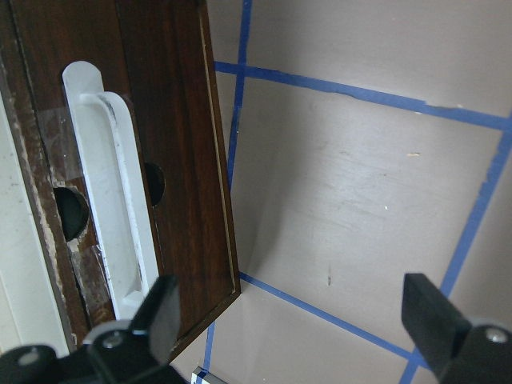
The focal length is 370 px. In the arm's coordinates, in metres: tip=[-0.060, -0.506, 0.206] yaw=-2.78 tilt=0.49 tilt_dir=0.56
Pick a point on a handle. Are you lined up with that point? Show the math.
Handle: pixel (100, 114)
Where the gripper would land: (387, 172)
Gap right in the picture ~ -0.159 m
Gap up in the picture ~ 0.062 m
Picture right, in the arm's axes = (cos(yaw), sin(yaw)) = (cos(-2.78), sin(-2.78)) = (-0.935, -0.354)
Picture up, in the arm's axes = (-sin(yaw), cos(yaw)) = (0.354, -0.935)
Move = gap right * picture right + gap up * picture up = -0.159 * (-0.935, -0.354) + 0.062 * (0.354, -0.935) = (0.171, -0.002) m
Goal = tip + move = (-0.060, -0.506) + (0.171, -0.002) = (0.111, -0.508) m
Distance to move = sqrt(0.171**2 + (-0.002)**2) = 0.171 m
Lined up (within 0.02 m)? 0.171 >= 0.02, so no
